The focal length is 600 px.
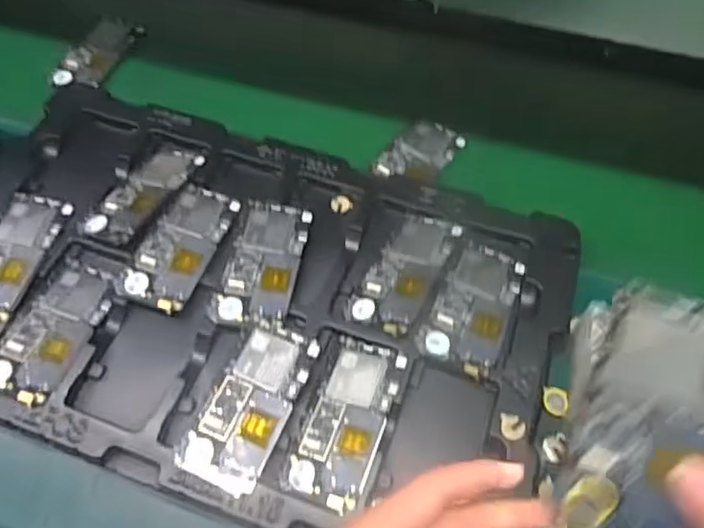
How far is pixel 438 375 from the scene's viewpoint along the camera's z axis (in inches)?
19.17

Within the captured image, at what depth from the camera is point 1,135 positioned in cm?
63.5

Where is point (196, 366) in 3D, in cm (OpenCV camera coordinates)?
(-12.5, 8.2, 50.0)

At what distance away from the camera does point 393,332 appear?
0.503 meters

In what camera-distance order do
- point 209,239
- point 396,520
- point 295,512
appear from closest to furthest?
point 396,520
point 295,512
point 209,239

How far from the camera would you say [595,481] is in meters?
0.313

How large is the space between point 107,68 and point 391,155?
0.356 metres

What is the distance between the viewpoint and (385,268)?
543 millimetres

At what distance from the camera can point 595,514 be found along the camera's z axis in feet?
1.034

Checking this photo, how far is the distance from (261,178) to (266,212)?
0.038 m

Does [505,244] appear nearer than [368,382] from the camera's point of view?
No

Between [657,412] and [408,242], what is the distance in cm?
29.0

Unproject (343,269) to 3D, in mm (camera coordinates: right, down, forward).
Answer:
(-7, 4, 542)

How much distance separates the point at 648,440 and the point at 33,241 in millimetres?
512

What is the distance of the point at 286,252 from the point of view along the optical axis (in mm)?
542

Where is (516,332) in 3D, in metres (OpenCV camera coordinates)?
(0.139, 0.056, 0.505)

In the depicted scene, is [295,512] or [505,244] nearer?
[295,512]

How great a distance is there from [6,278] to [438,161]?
0.419 metres

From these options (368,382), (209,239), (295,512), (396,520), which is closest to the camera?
(396,520)

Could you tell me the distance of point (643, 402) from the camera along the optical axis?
30.2cm

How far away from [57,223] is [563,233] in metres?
0.465

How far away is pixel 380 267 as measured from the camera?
1.789 feet

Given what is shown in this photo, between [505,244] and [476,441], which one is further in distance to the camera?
[505,244]
